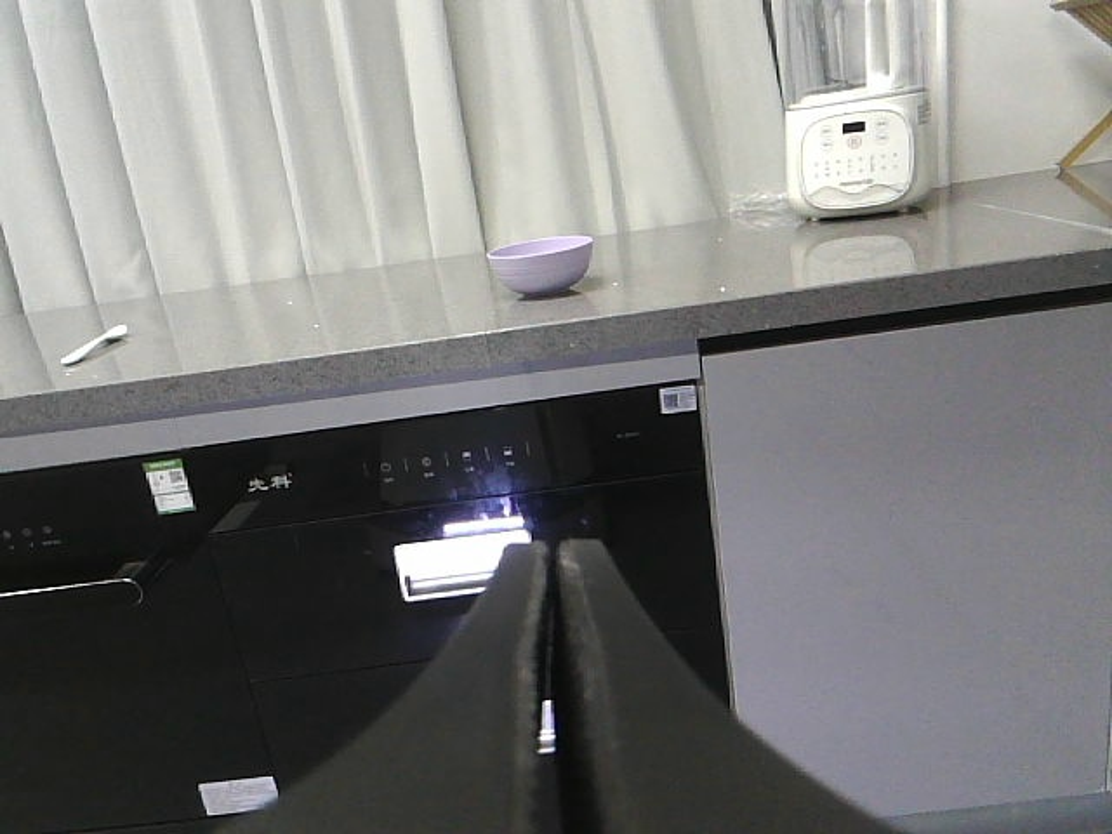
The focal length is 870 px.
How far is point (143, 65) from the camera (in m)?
1.447
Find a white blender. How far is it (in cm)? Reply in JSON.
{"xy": [859, 138], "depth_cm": 120.8}
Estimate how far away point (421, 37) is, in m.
1.427
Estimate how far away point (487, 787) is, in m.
0.064
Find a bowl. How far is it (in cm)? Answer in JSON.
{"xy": [546, 264], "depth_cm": 101.2}
